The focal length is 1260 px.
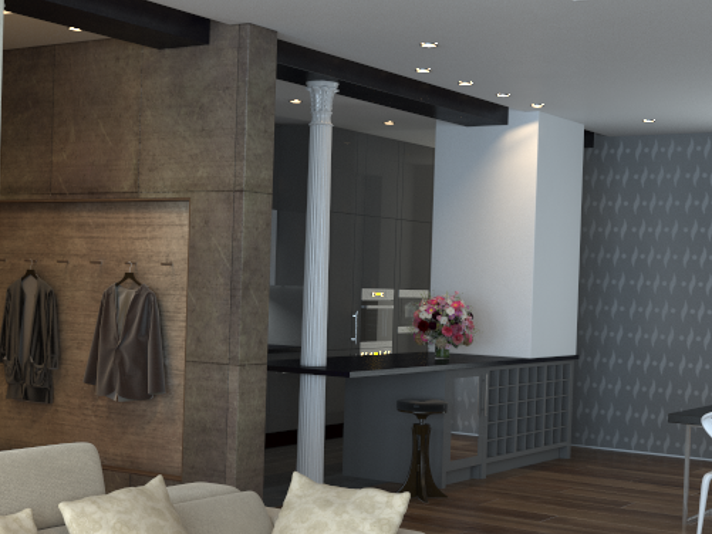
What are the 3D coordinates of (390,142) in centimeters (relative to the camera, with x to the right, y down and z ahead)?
(35, -126, 1283)

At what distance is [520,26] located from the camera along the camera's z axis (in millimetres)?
7146

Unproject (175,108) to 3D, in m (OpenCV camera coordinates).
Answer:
(-1.08, -0.95, 7.59)

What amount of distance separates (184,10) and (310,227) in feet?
6.98

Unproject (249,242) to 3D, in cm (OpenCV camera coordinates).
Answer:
(-62, -14, 733)

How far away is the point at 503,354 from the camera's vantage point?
34.9ft

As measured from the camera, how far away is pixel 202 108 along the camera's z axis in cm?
747

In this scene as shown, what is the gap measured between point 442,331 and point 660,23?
3526 mm

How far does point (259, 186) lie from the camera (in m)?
7.40

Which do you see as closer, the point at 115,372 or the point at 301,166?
the point at 115,372

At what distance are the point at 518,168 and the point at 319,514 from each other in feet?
20.9

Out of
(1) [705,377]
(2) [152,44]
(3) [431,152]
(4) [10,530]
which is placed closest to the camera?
(4) [10,530]

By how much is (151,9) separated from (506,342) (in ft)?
15.7

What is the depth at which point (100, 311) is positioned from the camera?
313 inches

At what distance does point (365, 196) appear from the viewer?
12.5m

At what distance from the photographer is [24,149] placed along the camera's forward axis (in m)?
8.31

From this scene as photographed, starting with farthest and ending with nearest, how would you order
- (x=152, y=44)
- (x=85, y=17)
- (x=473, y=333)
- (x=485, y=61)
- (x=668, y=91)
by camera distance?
1. (x=473, y=333)
2. (x=668, y=91)
3. (x=485, y=61)
4. (x=152, y=44)
5. (x=85, y=17)

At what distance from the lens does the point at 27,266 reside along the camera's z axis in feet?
27.6

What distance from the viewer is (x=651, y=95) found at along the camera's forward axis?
951cm

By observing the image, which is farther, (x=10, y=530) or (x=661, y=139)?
(x=661, y=139)

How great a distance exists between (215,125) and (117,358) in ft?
5.15

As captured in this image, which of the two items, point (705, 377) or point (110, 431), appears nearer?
point (110, 431)

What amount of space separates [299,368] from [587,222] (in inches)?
185
